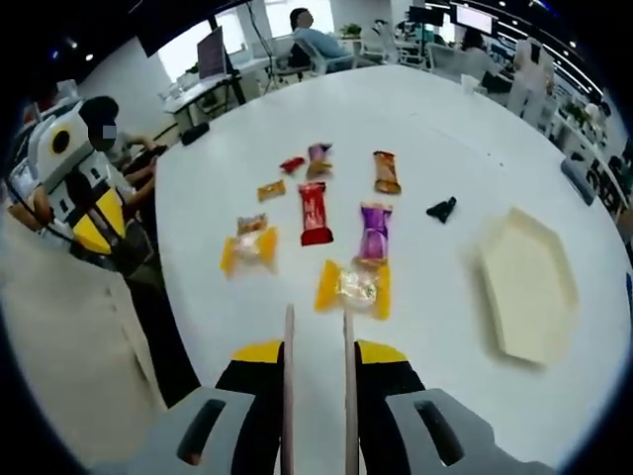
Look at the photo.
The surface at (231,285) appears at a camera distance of 23 centimeters.
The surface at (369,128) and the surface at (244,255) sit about 33 centimeters from each other.
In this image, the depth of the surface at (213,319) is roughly 21 centimeters.
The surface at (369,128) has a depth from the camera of 36 centimeters.
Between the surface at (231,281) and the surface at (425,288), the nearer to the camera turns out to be the surface at (425,288).
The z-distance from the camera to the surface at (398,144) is 32 centimeters.
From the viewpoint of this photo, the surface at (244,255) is 24 centimeters away.
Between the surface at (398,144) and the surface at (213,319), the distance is 39 centimeters.
